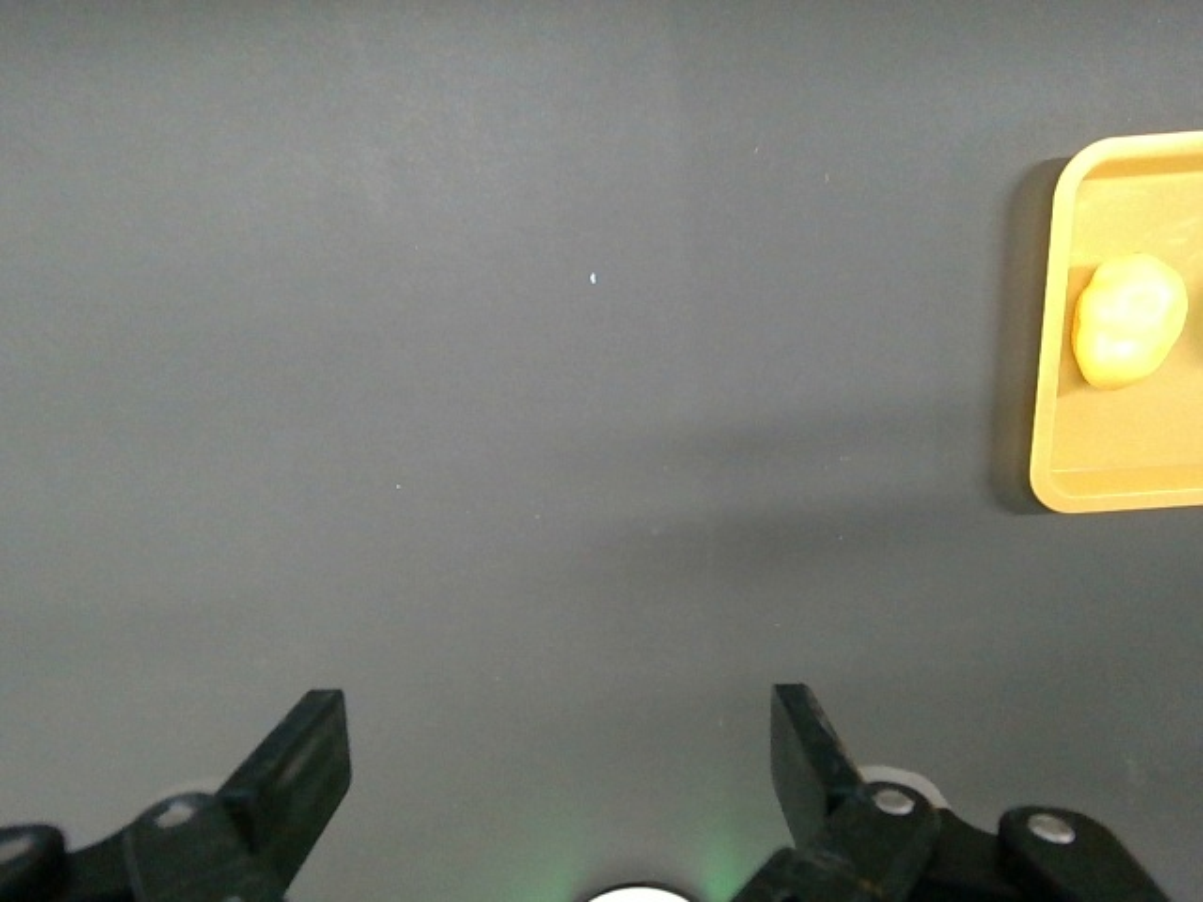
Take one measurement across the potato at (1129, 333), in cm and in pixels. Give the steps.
Actual size ≈ 8.5 cm
Edges: (1129, 256), (1129, 384)
Size in pixels = 384 - 256 = 128 px
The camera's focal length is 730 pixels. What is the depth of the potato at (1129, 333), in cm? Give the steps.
Distance = focal length * actual size / size in pixels = 730 * 8.5 / 128 = 48.5 cm
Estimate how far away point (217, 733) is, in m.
0.596
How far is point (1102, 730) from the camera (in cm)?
60.0
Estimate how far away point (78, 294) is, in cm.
51.0
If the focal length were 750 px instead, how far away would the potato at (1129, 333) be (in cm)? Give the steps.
Distance = focal length * actual size / size in pixels = 750 * 8.5 / 128 = 49.8 cm
